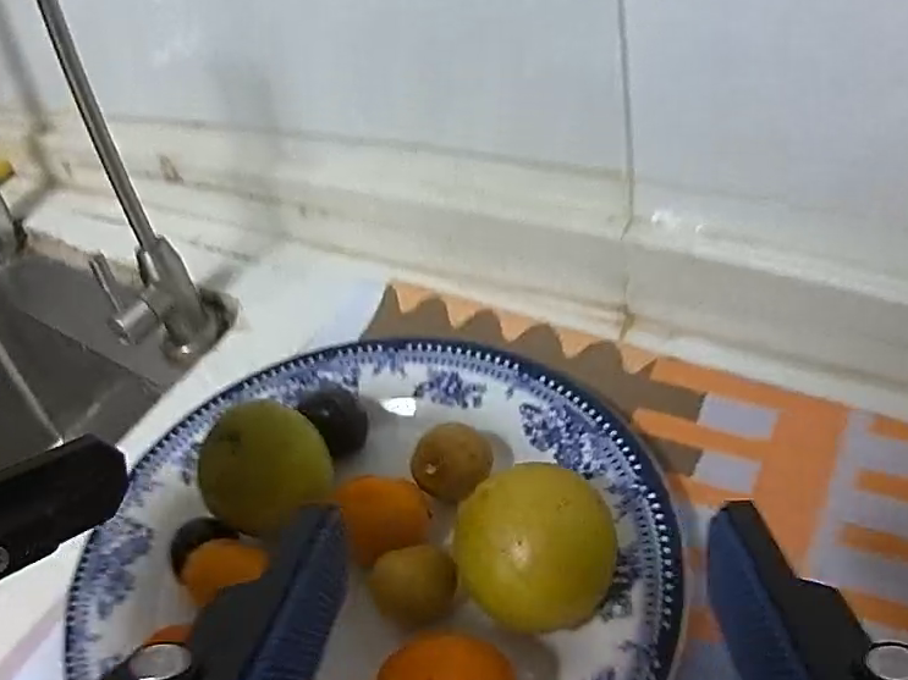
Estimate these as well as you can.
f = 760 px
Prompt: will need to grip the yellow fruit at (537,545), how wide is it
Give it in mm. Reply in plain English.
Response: The breadth of the yellow fruit at (537,545) is about 47 mm.

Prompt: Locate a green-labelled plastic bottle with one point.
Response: I'd need a view that shows the green-labelled plastic bottle, and this one doesn't.

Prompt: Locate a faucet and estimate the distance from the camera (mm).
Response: (110,165), 312 mm

